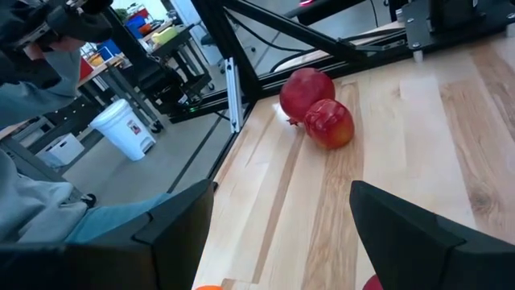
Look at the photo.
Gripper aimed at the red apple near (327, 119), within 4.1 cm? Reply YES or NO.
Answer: NO
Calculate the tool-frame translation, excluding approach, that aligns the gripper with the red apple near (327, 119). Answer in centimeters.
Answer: right by 7.5 cm / down by 2.6 cm
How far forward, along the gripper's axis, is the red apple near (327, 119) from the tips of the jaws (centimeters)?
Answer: 21.6 cm
